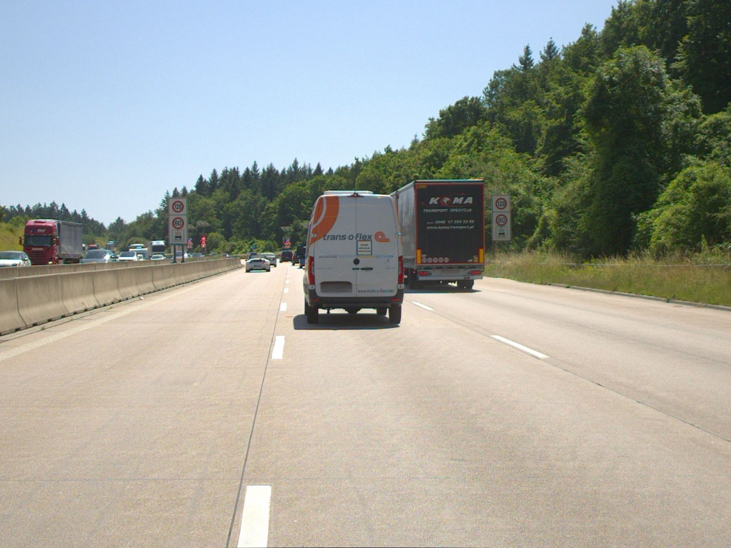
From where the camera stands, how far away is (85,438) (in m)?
12.5

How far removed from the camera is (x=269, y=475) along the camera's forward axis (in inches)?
410

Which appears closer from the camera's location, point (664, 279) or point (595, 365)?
point (595, 365)

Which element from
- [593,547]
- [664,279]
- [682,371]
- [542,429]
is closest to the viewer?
[593,547]

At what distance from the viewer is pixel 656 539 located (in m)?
8.23

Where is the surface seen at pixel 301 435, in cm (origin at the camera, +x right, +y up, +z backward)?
(-52, -130, -1266)

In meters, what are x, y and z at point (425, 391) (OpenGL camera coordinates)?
(0.63, -1.24, -16.58)

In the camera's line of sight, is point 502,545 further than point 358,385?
No

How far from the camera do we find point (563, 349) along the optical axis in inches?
918

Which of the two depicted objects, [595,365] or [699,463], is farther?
[595,365]

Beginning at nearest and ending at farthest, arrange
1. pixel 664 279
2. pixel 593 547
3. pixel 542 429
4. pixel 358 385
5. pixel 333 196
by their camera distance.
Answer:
pixel 593 547, pixel 542 429, pixel 358 385, pixel 333 196, pixel 664 279

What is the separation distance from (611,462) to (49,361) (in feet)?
37.6

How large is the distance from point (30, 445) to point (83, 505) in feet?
9.52

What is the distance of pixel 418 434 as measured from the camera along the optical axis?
12706mm

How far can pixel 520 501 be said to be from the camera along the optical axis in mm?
9407

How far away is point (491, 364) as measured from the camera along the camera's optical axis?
20.2 metres

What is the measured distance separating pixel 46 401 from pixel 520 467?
20.6 ft

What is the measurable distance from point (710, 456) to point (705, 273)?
36.4 meters

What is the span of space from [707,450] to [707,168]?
57.7 metres

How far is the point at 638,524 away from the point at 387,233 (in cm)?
2111

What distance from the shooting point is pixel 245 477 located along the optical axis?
10.4 m

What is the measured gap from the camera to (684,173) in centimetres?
7217

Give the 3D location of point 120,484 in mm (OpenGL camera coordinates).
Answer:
(-1575, -1349, -10061)
